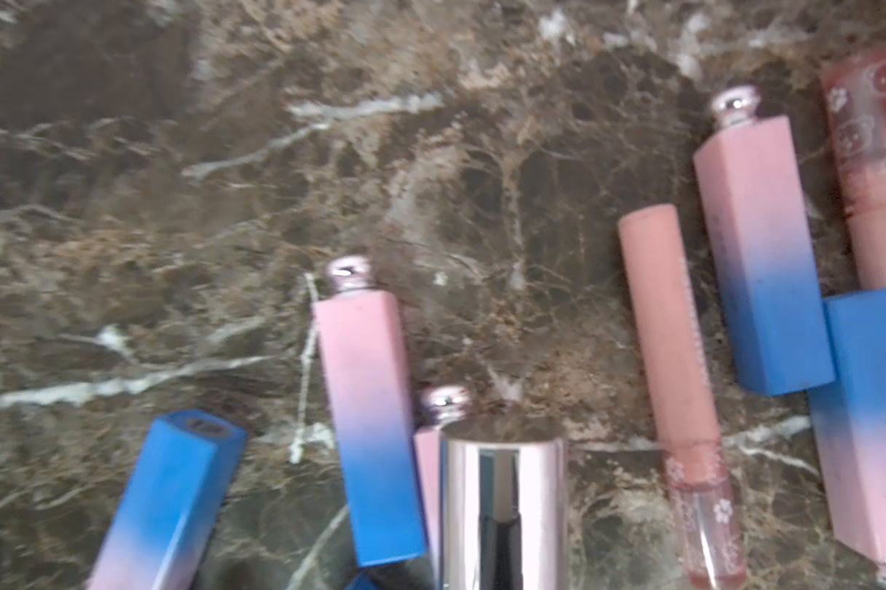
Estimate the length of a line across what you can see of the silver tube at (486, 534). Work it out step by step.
True size ≈ 2.1 cm
Edges: (442, 535), (567, 534)
Size in the image = √((567 - 442)² + (535 - 534)²) = 125 px
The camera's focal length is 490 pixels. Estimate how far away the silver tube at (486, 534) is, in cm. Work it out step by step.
Depth = focal length · true size / size in the image = 490 · 2.1 / 125 = 8.2 cm
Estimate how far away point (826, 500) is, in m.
0.155
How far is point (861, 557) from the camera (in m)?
0.155
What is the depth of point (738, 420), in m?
0.155
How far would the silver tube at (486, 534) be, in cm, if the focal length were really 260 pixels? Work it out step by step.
Depth = focal length · true size / size in the image = 260 · 2.1 / 125 = 4.4 cm
